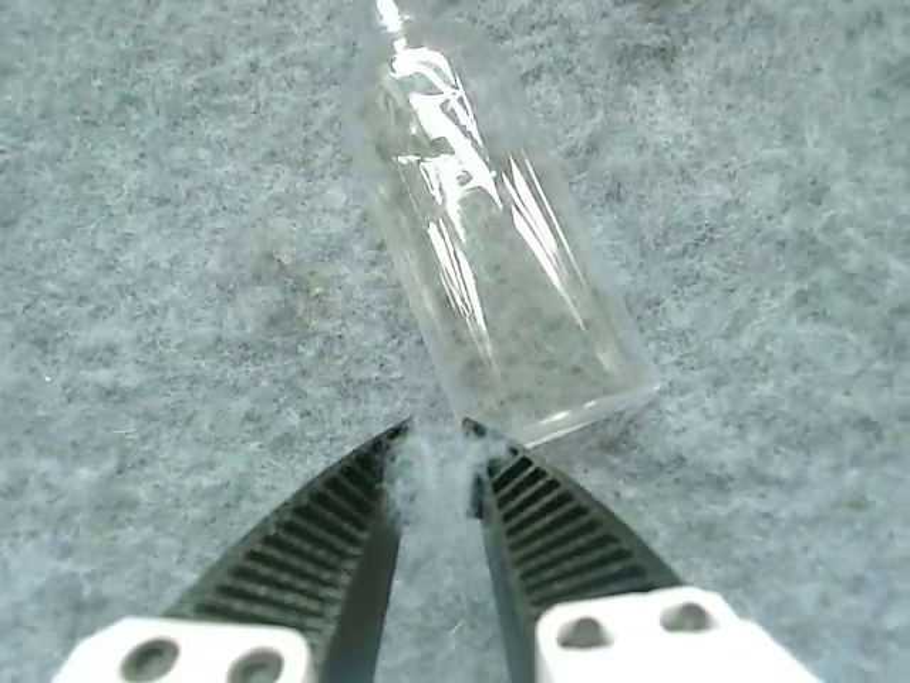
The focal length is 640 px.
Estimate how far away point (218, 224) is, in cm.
17.1
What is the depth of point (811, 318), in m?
0.15
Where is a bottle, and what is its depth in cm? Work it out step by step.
Pixel: (538, 352)
Opposite edges: (391, 254), (562, 176)
Span in the image = √((562 − 391)² + (254 − 176)²) = 188 px
Real span ≈ 4.8 cm
Distance from the camera = focal length × real span ÷ span in the image = 640 × 4.8 ÷ 188 = 16.3 cm
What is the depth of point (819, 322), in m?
0.15
